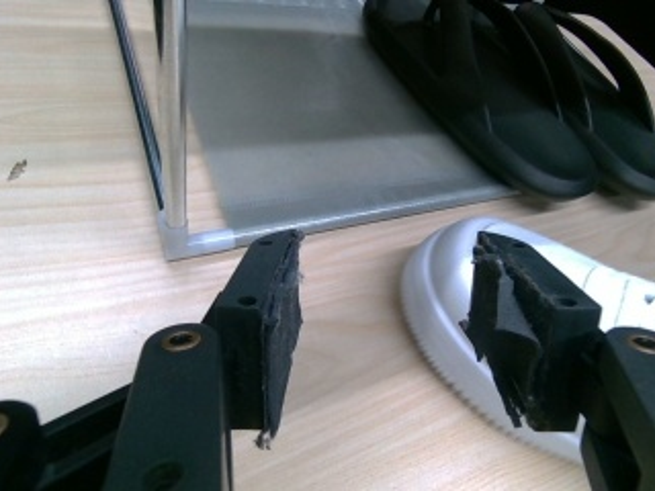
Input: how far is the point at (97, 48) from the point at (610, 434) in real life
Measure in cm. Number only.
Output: 36.0
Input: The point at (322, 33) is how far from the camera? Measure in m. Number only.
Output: 0.385
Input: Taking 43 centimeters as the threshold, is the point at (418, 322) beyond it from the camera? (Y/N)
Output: N
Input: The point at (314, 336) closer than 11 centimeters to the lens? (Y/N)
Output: N
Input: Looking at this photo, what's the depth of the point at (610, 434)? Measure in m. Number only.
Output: 0.066
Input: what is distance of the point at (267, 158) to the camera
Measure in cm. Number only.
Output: 28.3
